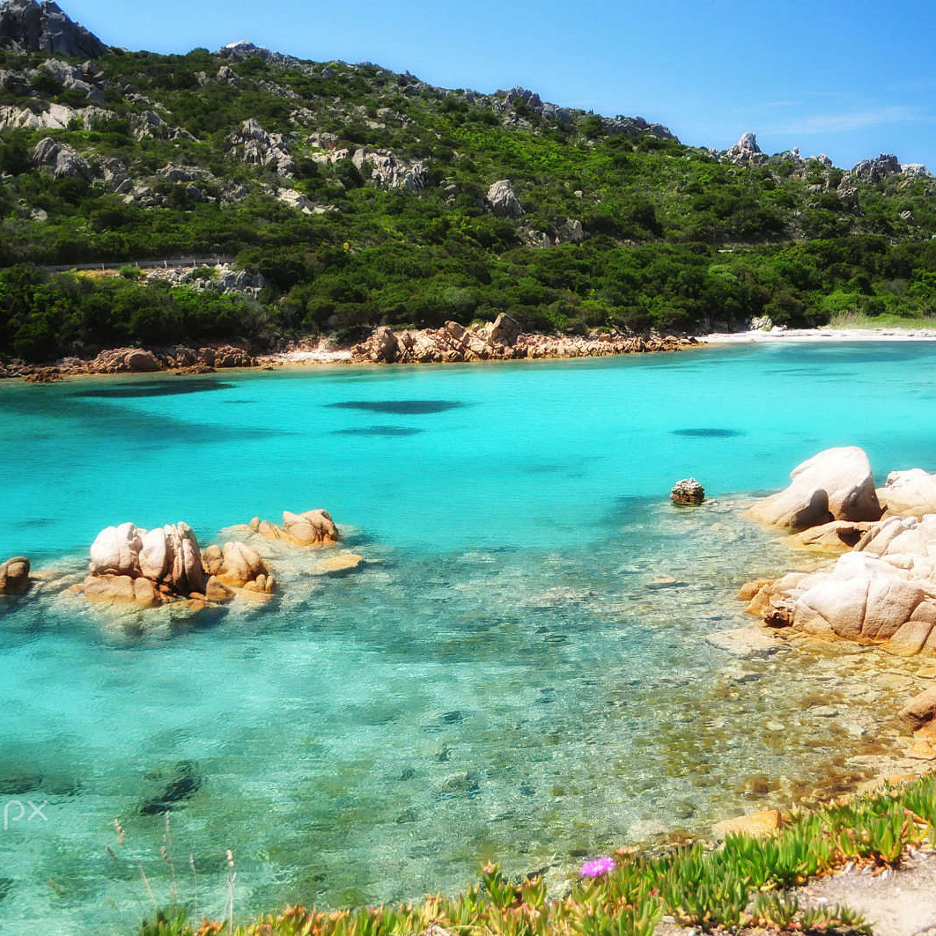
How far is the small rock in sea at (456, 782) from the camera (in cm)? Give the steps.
Endpoints: (440, 784), (478, 782)
Actual size ~ 29.2 cm
Apparent size = sqrt((478 - 440)**2 + (784 - 782)**2) = 38 px
Focal length ~ 880 px
Distance = focal length * actual size / apparent size = 880 * 29.2 / 38 = 676.2 cm
